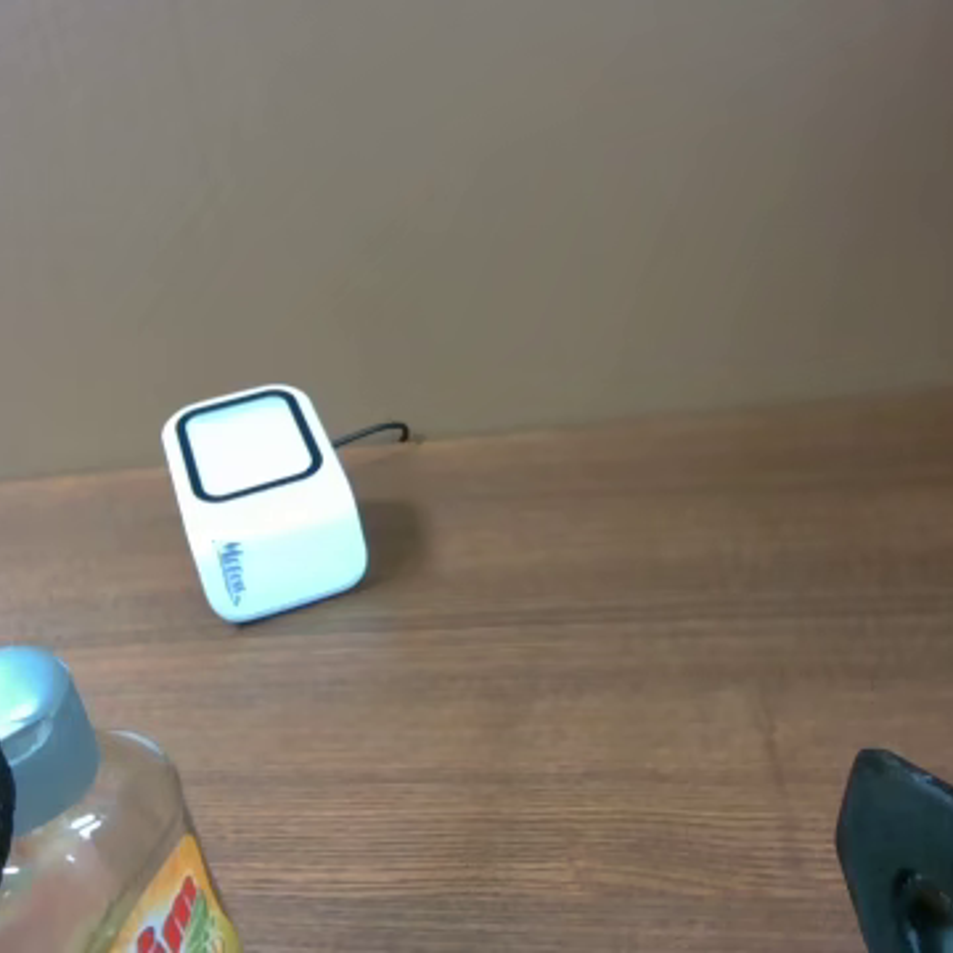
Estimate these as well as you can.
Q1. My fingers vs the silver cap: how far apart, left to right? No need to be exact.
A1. 8 centimeters to the left

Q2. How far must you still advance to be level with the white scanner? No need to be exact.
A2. 33 centimeters

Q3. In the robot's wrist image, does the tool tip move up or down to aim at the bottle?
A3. down

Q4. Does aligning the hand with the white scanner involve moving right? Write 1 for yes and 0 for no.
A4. 0

